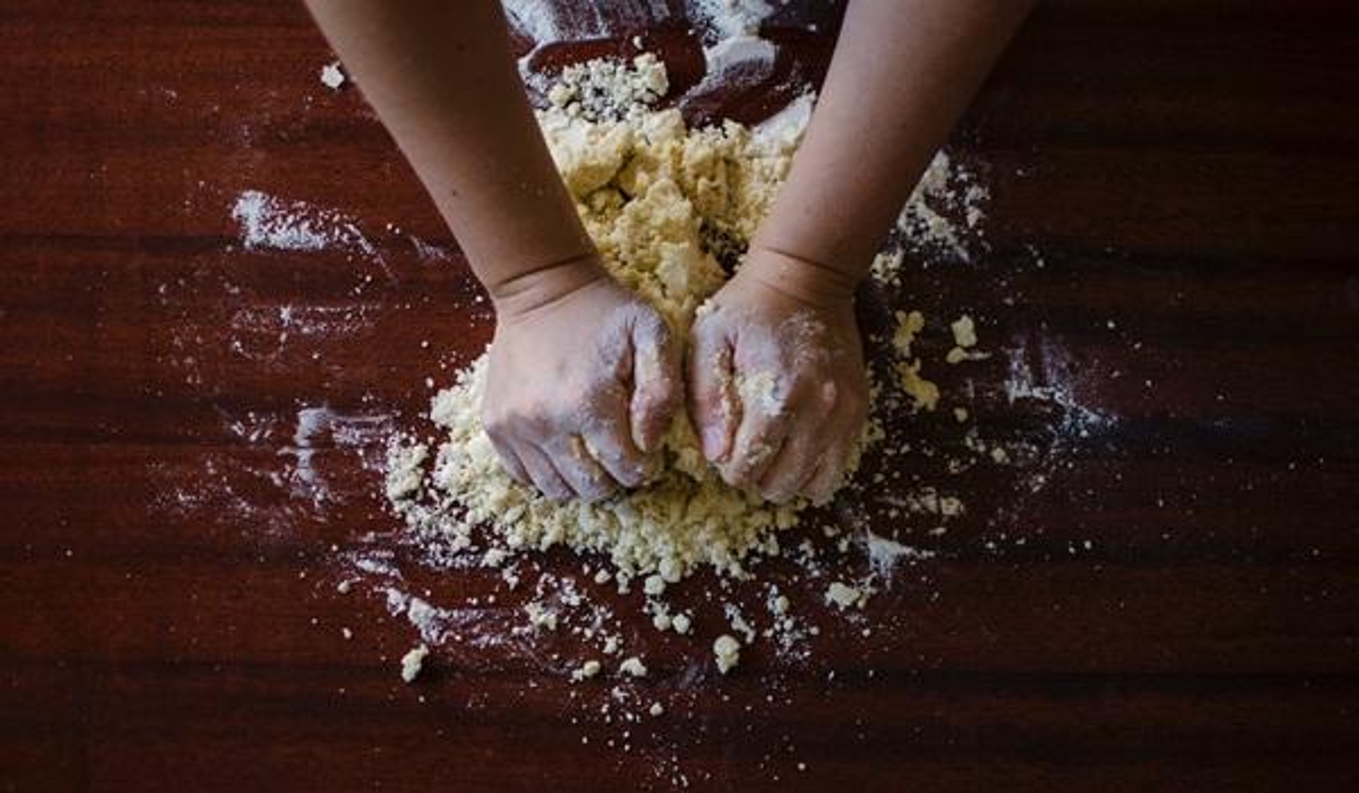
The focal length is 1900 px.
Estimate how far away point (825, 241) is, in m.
0.821
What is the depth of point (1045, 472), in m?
0.876
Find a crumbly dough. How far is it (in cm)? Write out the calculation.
Location: (673, 268)
Edge pixels: (574, 549), (705, 128)
Size in the image = √((705 - 574)² + (549 - 128)²) = 441 px
Physical size ≈ 20.0 cm
Distance = focal length × physical size / size in the image = 1900 × 20.0 / 441 = 86.2 cm
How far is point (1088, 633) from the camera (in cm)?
85.5
